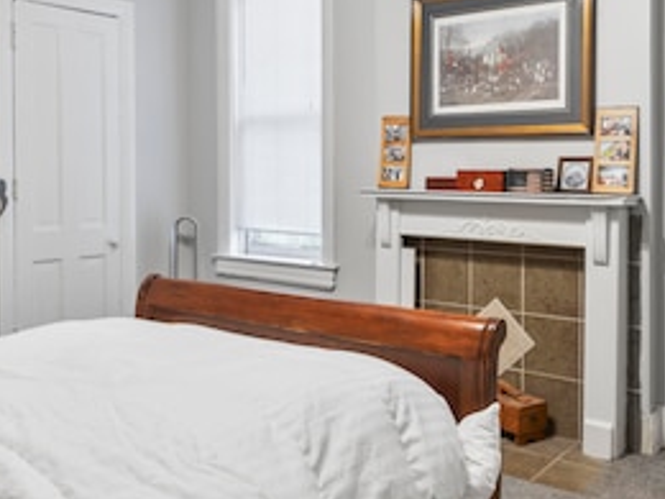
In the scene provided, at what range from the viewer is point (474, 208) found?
11.5ft

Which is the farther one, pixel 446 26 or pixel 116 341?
pixel 446 26

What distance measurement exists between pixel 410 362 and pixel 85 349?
854 millimetres

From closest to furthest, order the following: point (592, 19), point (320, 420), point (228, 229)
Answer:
point (320, 420) → point (592, 19) → point (228, 229)

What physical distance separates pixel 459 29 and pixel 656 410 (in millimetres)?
1870

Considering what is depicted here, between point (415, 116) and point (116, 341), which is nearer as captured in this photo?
point (116, 341)

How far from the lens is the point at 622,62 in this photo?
3.12 metres

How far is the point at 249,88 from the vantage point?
4.56 metres

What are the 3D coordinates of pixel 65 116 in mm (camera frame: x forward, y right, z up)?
(4241, -1462, 736)

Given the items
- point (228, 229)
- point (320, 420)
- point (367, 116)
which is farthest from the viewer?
point (228, 229)

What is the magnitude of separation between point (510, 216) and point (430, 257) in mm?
493

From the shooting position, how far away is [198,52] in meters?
4.80

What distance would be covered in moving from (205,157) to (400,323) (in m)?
3.01

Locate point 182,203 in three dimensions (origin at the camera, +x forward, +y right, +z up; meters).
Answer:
(4.94, -0.95, 0.30)

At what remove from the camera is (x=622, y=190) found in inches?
123

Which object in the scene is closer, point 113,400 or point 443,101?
point 113,400

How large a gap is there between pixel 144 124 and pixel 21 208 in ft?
3.08

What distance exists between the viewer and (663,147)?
10.3ft

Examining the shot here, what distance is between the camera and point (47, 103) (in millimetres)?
4157

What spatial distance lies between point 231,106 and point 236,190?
1.67 feet

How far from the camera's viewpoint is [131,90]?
4.55 metres

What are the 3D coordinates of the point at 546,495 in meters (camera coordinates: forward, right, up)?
(2.84, 0.77, -0.88)

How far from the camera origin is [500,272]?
3.52m
